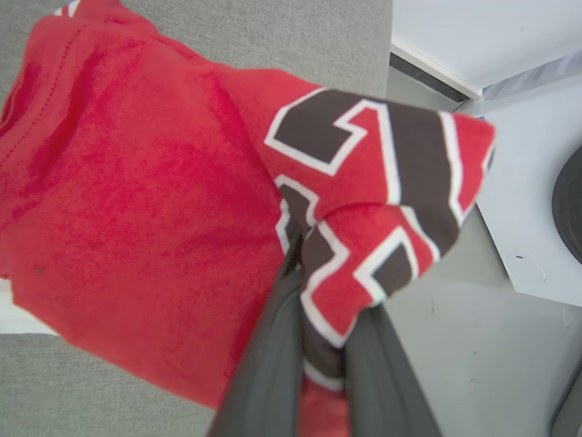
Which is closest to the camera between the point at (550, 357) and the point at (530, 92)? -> point at (530, 92)
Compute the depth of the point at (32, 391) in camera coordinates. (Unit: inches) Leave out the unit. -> 6.3
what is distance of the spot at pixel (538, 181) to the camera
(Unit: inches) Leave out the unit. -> 24.4
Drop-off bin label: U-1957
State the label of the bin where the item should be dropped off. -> U-1957
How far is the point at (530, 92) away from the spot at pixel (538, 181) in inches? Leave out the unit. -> 7.9
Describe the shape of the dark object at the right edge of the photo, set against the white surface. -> It looks round, with a curved outline that is cut off by the edge of the photo.
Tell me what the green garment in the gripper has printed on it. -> The garment is red rather than green, and it has dark block shapes with white outlines printed on it.
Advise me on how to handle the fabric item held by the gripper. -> Keep a firm grip on the bunched fabric and lift it slowly so that it doesn't slip or snag.
